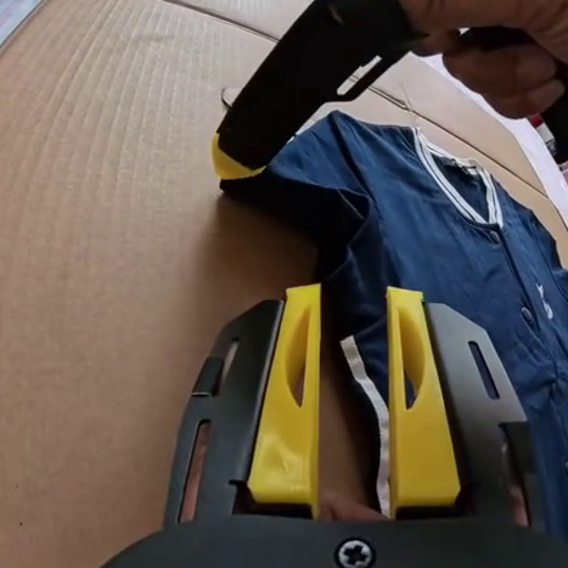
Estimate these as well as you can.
Can you measure pixel (x=460, y=116) to pixel (x=348, y=400)? (in inches)
Answer: 34.8 inches
How far is pixel (x=197, y=121) to pixel (x=472, y=170)? (in inches)
Answer: 22.7 inches
Figure out whether pixel (x=484, y=112) or pixel (x=40, y=320) is nearer the camera.
Answer: pixel (x=40, y=320)
Estimate the distance from the camera to pixel (x=460, y=116). (in inches)
Answer: 31.1 inches
